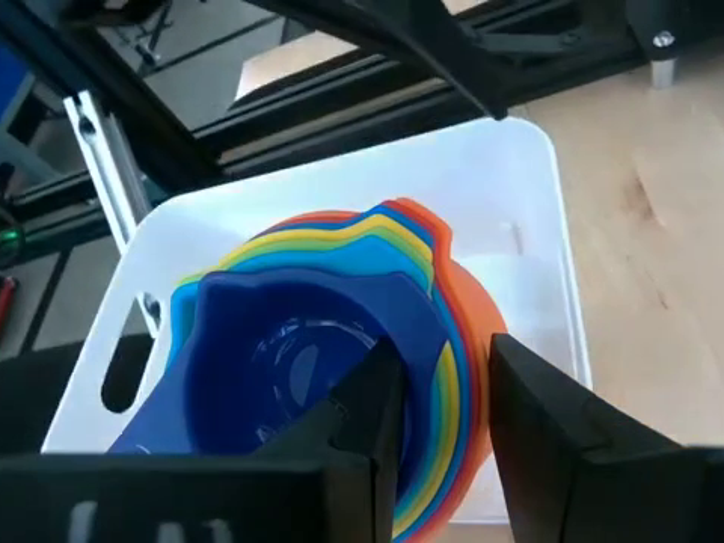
Which one is deeper in the image, the measuring cups located at [291, 340] or pixel [168, 181]?
Answer: pixel [168, 181]
Pixel [411, 104] and pixel [281, 237]: which one is nearer to the camera?
Answer: pixel [281, 237]
Nearer to camera: pixel [690, 239], or pixel [101, 175]?
Answer: pixel [690, 239]
Pixel [690, 239] to the measuring cups located at [291, 340], how far, in cm?
Answer: 18.5
Find the distance between pixel [389, 227] and the camera. (in cm)
Answer: 10.2
Could you estimate how far pixel [178, 62] is from the camera, in cm?
Answer: 238.7
